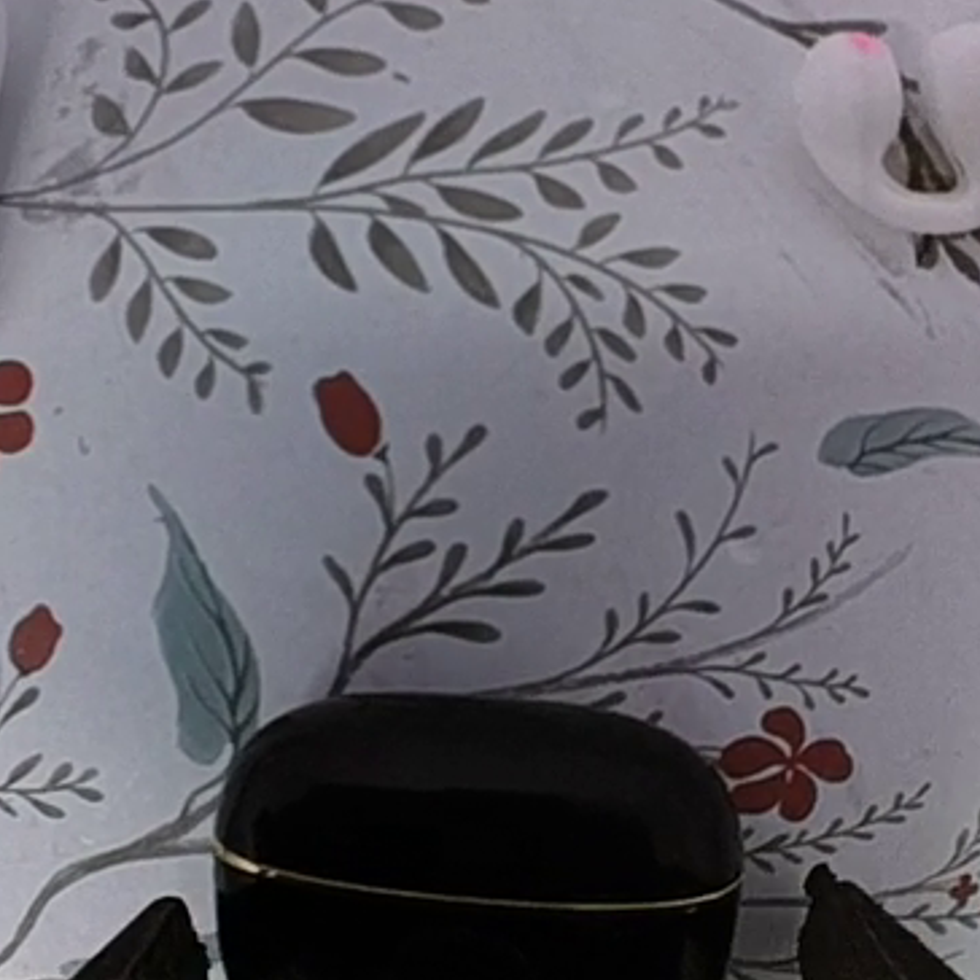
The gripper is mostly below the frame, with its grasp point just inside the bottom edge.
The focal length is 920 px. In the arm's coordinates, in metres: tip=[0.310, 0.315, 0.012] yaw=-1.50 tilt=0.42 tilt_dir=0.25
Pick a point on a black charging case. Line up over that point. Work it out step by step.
Black charging case: at (477, 895)
Spot straight below the gripper: (504, 944)
Gap right in the image ≈ -0.001 m
Gap up in the image ≈ 0.014 m
Image right, in the arm's axes = (cos(yaw), sin(yaw)) = (cos(-1.50), sin(-1.50)) = (0.071, -0.997)
Image up, in the arm's axes = (-sin(yaw), cos(yaw)) = (0.997, 0.071)
Move = gap right * image right + gap up * image up = -0.001 * (0.071, -0.997) + 0.014 * (0.997, 0.071) = (0.014, 0.002) m
Goal = tip + move = (0.310, 0.315) + (0.014, 0.002) = (0.324, 0.317) m
Length of the move = sqrt(0.014^2 + 0.002^2) = 0.014 m
Lined up already (within 0.02 m)? 0.014 < 0.02, so yes
